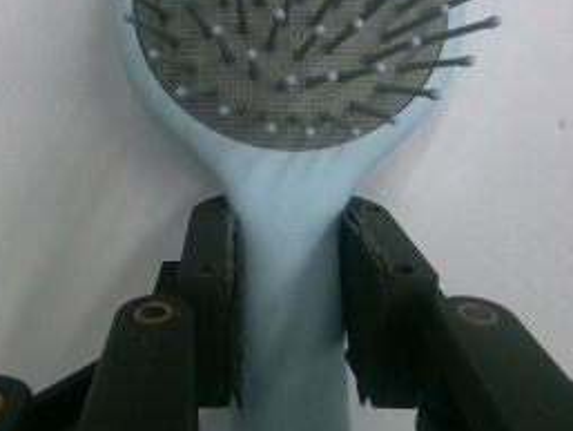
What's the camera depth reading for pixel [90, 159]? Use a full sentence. The scene depth at pixel [90, 159] is 11.3cm.
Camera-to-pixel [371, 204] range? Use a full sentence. Pixel [371, 204] is at a depth of 10.2cm.
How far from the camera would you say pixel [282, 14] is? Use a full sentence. From the lens, pixel [282, 14] is about 8.0cm away.
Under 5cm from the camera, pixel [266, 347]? no
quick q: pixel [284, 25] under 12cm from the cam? yes
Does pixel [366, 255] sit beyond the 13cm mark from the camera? no
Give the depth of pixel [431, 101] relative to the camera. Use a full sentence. From the viewpoint of this photo, pixel [431, 101] is 9.3cm away.
